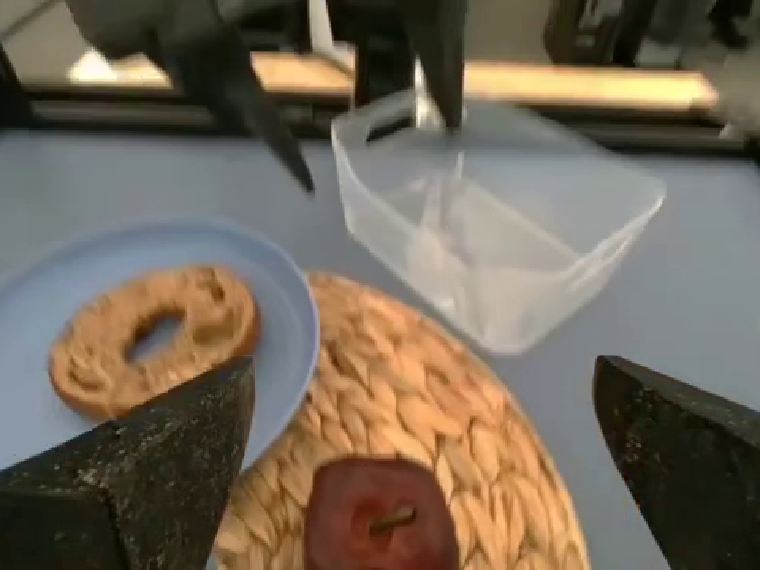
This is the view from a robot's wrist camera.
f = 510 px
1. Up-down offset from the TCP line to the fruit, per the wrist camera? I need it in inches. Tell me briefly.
You need 3.2 inches down.
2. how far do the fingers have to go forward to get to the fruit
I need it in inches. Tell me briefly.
Estimated 1.7 inches.
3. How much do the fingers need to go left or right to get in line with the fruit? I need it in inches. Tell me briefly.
I'd say 0.4 inches to the left.
